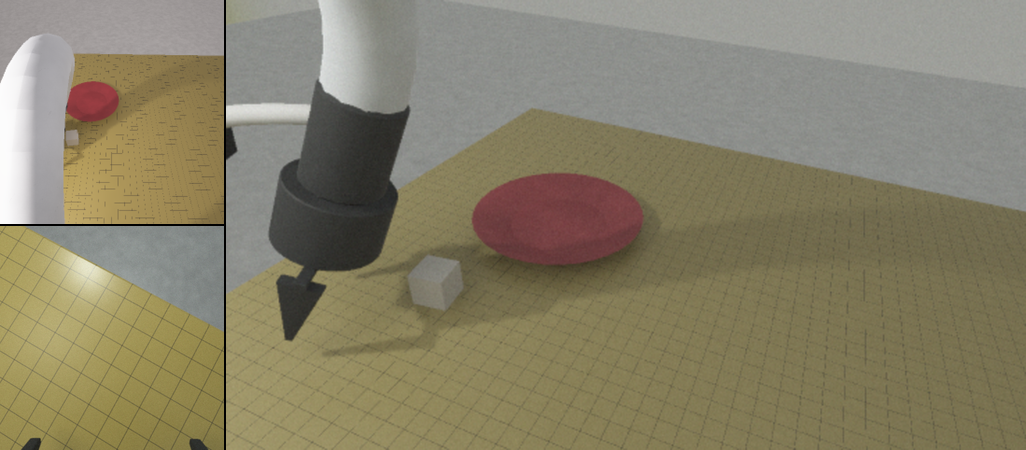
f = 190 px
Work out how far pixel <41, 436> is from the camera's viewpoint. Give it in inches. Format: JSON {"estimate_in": 5.4}
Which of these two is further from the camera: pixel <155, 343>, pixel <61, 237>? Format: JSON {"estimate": "pixel <61, 237>"}
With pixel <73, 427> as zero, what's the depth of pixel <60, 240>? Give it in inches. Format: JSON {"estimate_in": 35.1}
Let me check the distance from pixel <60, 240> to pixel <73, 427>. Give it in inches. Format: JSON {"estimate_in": 43.1}
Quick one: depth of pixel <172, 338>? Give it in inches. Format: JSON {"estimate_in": 5.6}
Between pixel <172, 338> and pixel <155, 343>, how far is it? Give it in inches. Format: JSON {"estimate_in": 0.5}
